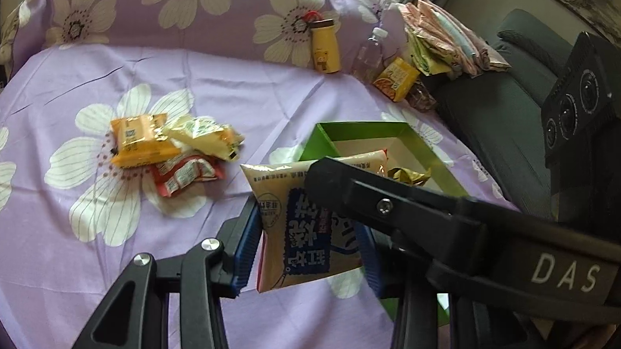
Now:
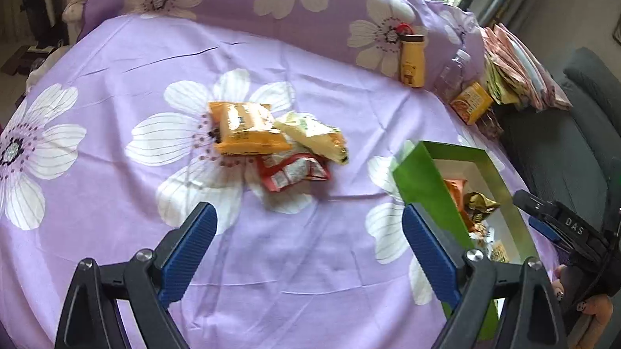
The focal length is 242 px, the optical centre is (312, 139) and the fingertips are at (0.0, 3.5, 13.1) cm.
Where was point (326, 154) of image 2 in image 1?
[216, 153]
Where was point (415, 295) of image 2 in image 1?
[335, 289]
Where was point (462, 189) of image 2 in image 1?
[384, 166]
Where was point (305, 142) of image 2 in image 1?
[194, 145]
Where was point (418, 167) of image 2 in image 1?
[321, 151]
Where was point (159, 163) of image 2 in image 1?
[71, 185]
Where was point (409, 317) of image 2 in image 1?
[333, 312]
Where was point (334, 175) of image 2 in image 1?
[230, 173]
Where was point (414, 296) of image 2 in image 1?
[333, 289]
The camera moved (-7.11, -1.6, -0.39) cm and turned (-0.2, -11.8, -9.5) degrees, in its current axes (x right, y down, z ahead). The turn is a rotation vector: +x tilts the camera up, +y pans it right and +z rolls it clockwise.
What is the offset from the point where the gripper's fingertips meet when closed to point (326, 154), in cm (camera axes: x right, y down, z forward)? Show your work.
Match in image 1: (216, 153)
Lens distortion: too large to triangulate
Depth ≈ 27.7 cm
Right of the camera = (x - centre x) * depth / focal length = (326 - 312) * 27.7 / 242 = 1.6 cm
Down from the camera = (y - centre y) * depth / focal length = (154 - 139) * 27.7 / 242 = 1.7 cm
Offset = (right, down, depth) - fingertips = (1.6, 1.7, 27.7) - (0.0, 3.5, 13.1) = (1.6, -1.8, 14.6) cm
Between the fingers? no
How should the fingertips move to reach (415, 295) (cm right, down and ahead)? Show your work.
Match in image 1: (335, 289)
Lens distortion: too large to triangulate
Depth ≈ 20.6 cm
Right of the camera ≈ 11.2 cm
Down from the camera ≈ 17.1 cm
Offset = (right, down, depth) - fingertips = (11.2, 17.1, 20.6) - (0.0, 3.5, 13.1) = (11.2, 13.6, 7.5) cm
Between the fingers? no
